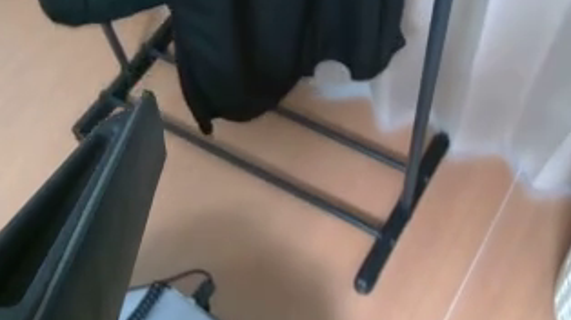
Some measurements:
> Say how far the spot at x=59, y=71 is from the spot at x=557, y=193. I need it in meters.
1.20 m.
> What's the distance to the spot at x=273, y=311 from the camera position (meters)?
1.15 m.
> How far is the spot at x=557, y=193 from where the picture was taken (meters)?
1.21 m.
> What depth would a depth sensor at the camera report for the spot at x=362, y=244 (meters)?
1.20 m.
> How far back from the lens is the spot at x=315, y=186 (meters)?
1.26 m.
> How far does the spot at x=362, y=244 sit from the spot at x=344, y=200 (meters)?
0.10 m.
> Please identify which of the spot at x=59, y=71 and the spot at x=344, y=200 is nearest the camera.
The spot at x=344, y=200.
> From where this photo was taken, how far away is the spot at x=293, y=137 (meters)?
1.32 m.
